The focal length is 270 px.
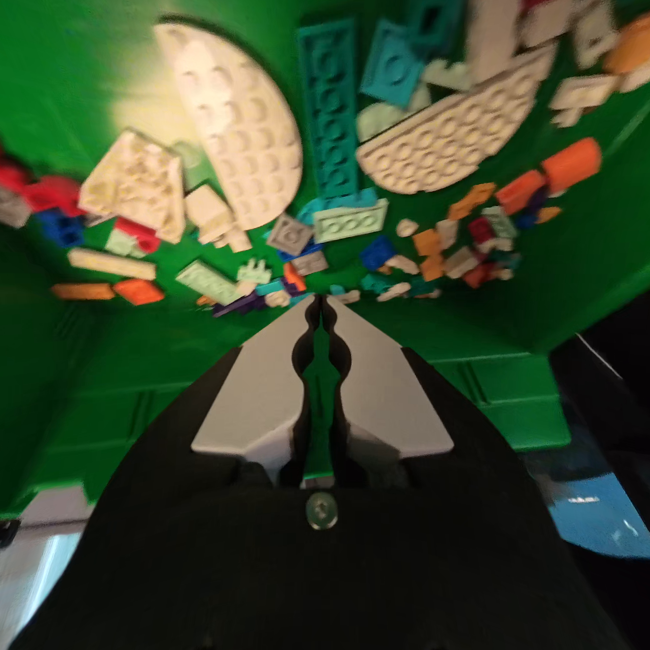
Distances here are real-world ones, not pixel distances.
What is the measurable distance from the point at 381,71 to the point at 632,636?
37.5 centimetres

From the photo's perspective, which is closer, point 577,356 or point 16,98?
point 16,98

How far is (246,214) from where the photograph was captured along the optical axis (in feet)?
0.38

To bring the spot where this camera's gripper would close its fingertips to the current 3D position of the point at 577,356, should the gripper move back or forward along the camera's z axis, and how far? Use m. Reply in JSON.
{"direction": "forward", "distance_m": 0.347}

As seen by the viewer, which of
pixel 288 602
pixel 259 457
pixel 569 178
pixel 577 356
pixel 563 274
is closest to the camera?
pixel 288 602

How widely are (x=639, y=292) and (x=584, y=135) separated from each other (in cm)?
7.3

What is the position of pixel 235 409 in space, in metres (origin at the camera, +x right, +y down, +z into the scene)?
(-0.024, 0.023, 0.073)

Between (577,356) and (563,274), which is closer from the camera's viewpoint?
(563,274)

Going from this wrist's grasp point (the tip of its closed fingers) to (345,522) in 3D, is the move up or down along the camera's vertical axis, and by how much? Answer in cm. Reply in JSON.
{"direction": "down", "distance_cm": 5.1}

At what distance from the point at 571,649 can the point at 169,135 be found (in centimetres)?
14.9

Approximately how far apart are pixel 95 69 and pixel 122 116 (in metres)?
0.01

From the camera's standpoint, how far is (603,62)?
90 millimetres

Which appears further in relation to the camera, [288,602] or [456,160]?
[456,160]

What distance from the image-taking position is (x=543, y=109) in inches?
3.95

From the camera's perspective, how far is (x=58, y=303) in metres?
0.14

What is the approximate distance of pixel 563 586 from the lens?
1.75 inches

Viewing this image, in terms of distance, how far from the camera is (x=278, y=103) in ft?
0.28

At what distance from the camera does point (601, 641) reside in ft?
0.13

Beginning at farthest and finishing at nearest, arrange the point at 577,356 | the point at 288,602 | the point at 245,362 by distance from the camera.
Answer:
the point at 577,356
the point at 245,362
the point at 288,602

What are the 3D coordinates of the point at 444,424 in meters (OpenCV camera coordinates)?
(0.031, 0.026, 0.071)

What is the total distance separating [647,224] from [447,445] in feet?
0.43

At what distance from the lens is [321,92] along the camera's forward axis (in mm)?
84

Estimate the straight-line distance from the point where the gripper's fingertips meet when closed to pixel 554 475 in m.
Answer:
2.80

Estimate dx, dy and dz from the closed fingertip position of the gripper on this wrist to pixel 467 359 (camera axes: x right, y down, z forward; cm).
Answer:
(8.8, 3.6, 1.6)

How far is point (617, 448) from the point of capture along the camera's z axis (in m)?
0.47

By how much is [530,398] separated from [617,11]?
0.16 meters

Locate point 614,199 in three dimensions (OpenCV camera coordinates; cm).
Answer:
(12.7, -5.5, 11.9)
